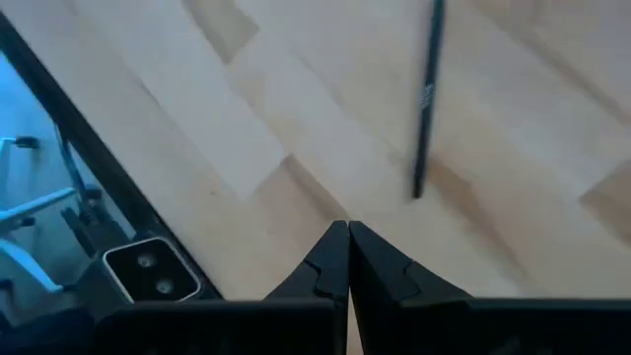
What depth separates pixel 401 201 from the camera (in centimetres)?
16.9

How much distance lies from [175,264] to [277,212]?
0.066 m

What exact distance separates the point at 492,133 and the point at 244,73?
142 mm

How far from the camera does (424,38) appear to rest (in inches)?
6.63

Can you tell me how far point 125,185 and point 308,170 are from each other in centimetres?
12.5

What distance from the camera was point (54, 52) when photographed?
0.744 ft

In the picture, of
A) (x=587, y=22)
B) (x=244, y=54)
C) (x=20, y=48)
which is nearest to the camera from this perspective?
(x=587, y=22)

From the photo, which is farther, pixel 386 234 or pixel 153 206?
pixel 153 206

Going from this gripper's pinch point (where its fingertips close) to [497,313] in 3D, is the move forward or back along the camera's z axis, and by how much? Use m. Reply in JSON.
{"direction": "back", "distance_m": 0.074}

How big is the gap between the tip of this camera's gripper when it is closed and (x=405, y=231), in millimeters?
69

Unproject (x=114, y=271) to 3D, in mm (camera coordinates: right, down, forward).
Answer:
(-103, 46, 158)

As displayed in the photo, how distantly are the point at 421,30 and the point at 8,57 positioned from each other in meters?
0.292

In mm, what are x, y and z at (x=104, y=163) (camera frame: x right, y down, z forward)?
(-146, -10, 213)

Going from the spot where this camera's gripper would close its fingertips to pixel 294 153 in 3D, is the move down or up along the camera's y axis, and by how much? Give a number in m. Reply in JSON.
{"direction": "up", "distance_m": 0.033}

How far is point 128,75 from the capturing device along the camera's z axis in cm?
21.2

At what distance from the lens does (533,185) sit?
0.155 metres

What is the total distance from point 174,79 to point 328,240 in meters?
0.170

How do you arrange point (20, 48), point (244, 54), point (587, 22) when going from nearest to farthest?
point (587, 22) → point (244, 54) → point (20, 48)

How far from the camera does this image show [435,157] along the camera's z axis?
16.6 centimetres

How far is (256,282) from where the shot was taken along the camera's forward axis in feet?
0.615

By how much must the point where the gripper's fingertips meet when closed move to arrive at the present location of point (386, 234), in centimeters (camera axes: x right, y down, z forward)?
(2.4, 1.1, 6.2)

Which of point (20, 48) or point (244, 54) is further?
point (20, 48)

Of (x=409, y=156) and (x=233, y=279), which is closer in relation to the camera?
(x=409, y=156)

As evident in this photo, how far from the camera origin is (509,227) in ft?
0.516

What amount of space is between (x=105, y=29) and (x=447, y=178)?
24.1cm

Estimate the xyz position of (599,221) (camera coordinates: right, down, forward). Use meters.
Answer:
(0.130, 0.020, 0.148)

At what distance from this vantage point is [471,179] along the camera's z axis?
0.530 ft
